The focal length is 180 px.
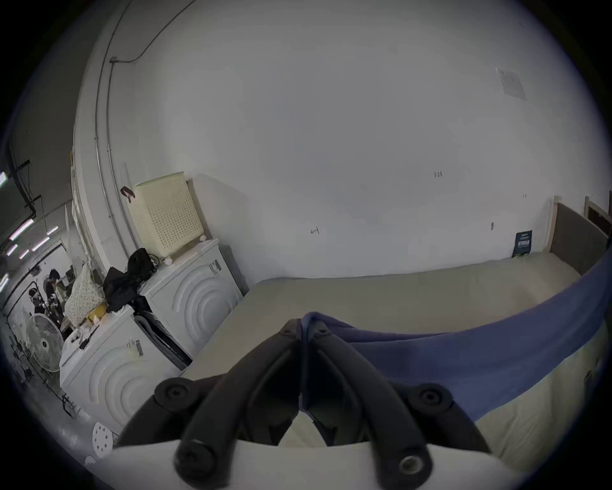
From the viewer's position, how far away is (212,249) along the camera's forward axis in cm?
100.0

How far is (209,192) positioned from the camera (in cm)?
103.1

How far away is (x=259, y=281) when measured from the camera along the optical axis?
1.234 meters

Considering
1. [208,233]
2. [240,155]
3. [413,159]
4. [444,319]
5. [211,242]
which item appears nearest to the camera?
[444,319]

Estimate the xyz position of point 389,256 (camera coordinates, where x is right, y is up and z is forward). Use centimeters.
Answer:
(42.6, -5.8, 86.6)

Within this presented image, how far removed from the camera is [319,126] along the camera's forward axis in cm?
69.1

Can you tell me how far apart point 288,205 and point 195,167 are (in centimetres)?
71.0

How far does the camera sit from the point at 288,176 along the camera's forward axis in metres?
0.842

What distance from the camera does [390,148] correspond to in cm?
64.7

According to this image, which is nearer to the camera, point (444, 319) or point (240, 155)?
point (444, 319)

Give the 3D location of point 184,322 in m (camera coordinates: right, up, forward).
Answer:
(-0.612, -0.386, 0.724)

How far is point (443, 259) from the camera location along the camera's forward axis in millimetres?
770

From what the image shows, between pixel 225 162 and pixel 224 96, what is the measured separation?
39.8 centimetres

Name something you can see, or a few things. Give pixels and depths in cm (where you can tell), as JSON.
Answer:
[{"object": "blue cloth", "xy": [480, 351]}, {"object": "cream basket", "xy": [166, 212], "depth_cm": 83.1}]

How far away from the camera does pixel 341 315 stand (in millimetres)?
701

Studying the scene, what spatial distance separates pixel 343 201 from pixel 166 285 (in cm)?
93.5

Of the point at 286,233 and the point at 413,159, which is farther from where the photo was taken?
the point at 286,233

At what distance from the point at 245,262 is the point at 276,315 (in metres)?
0.534
